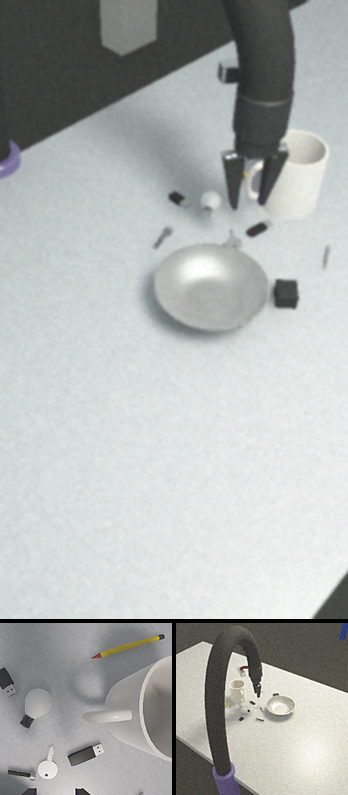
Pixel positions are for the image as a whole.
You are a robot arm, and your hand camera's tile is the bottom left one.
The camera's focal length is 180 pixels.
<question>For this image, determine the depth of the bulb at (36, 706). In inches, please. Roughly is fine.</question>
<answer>7 in</answer>
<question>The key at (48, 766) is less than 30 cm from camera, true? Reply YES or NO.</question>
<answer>YES</answer>
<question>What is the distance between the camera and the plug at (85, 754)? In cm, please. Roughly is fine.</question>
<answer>21 cm</answer>
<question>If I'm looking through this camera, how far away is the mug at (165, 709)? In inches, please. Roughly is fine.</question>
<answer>9 in</answer>
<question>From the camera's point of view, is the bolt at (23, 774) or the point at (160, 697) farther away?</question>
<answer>the point at (160, 697)</answer>
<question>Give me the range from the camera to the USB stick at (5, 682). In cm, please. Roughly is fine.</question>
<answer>20 cm</answer>
